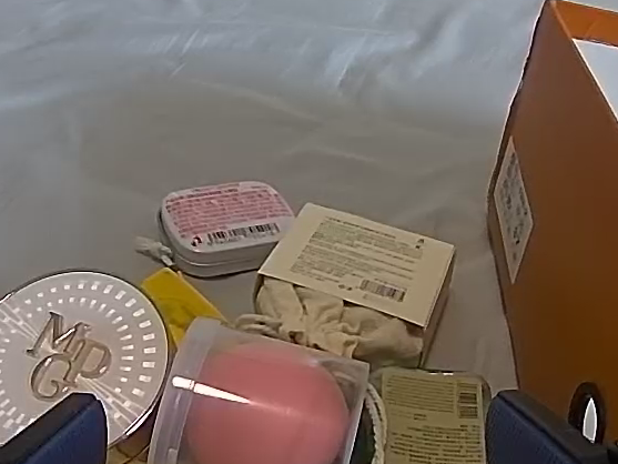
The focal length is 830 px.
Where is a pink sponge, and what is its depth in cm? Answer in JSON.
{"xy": [260, 435], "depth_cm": 24.3}
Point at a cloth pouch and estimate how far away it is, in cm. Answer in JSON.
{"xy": [330, 322], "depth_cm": 30.4}
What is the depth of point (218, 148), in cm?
44.6
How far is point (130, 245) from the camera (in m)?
0.369
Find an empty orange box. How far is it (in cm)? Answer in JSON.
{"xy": [615, 268], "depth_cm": 24.4}
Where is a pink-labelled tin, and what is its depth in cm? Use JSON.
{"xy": [224, 222], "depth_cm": 36.7}
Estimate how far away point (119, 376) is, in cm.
26.1
